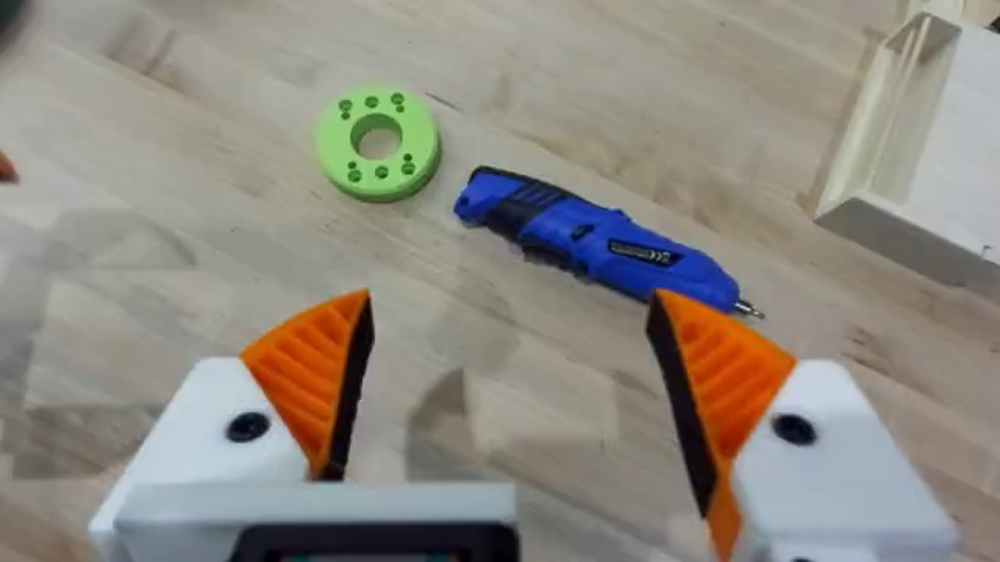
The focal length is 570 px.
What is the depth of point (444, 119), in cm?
44.8
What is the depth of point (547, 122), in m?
0.453
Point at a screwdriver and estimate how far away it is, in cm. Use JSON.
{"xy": [594, 247], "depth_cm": 38.6}
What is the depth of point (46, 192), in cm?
41.4
